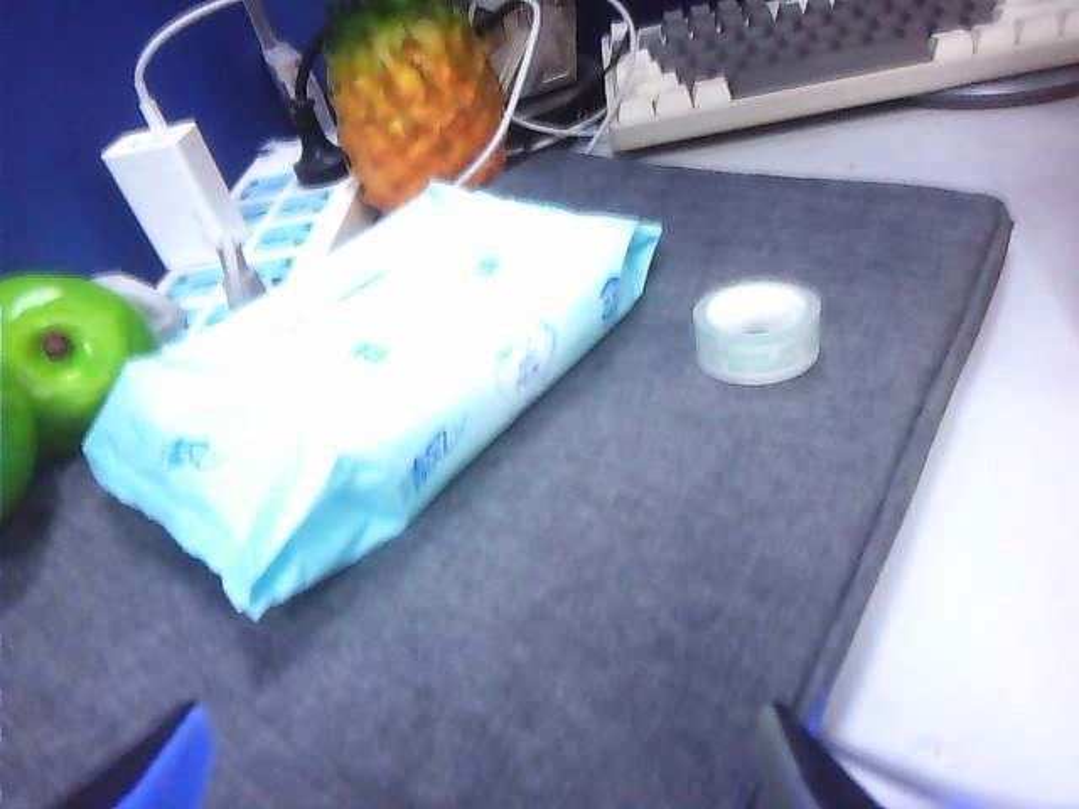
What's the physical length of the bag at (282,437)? About 22.5 cm.
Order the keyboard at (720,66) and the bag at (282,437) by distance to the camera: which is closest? The bag is closer.
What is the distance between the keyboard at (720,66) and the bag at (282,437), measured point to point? Roughly 39.7 cm in a straight line.
